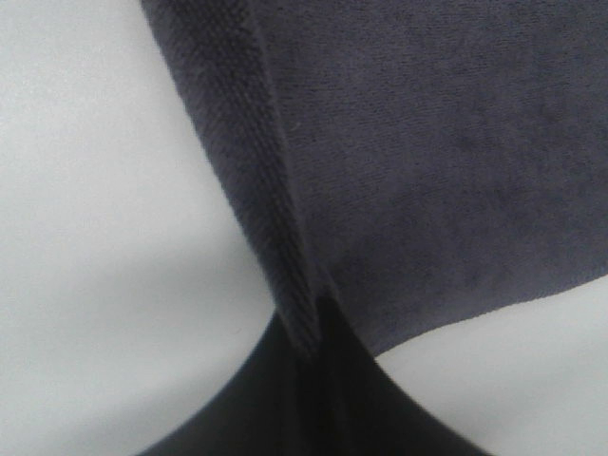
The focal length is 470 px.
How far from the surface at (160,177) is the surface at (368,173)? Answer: 61 mm.
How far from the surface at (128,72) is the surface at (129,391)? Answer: 93 mm.
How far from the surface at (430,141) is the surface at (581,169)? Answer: 62 mm.
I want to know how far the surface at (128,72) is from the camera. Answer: 136 mm.
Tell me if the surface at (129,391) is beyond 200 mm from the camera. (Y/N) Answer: N.
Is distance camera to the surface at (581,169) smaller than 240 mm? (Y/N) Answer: Y.
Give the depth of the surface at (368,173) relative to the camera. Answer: 140 mm.
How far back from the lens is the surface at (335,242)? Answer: 139 mm.
